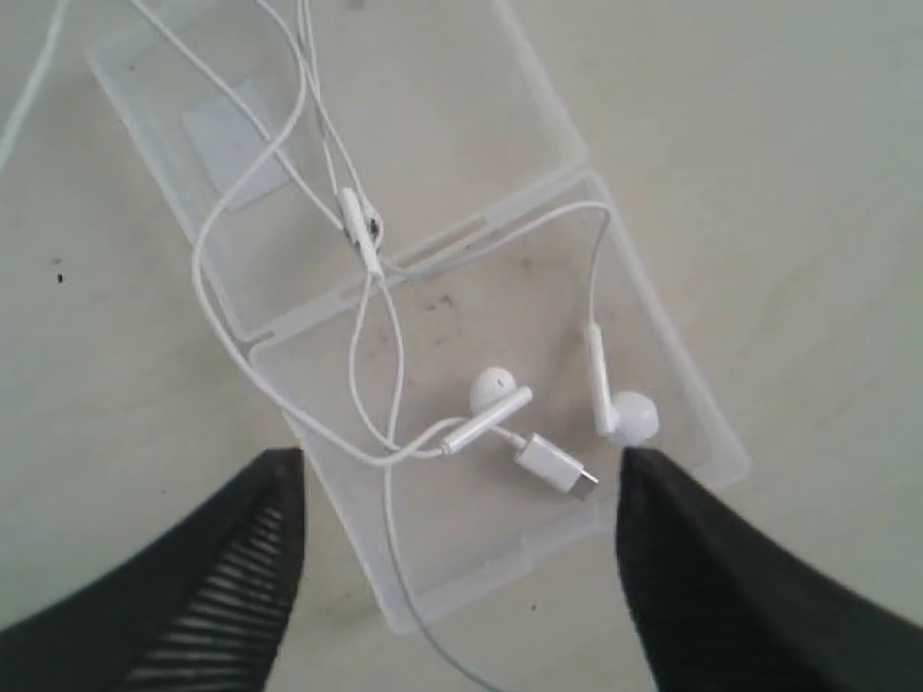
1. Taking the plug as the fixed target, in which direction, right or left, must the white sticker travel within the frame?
Right.
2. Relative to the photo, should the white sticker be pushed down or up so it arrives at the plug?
Down.
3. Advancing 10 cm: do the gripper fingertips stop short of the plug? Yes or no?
No.
